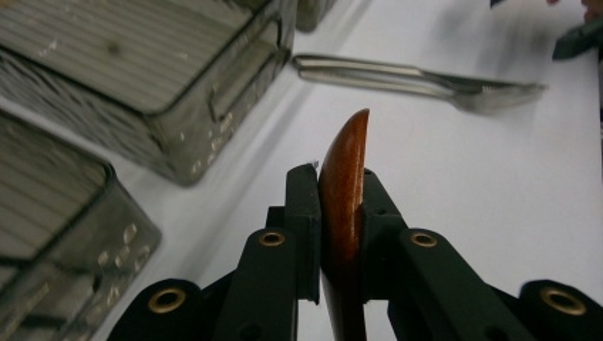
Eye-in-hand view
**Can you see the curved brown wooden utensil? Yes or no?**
yes

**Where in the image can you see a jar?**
not in this picture

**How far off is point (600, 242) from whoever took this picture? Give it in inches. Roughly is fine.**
8

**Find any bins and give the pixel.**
(152, 78)

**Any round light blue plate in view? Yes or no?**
no

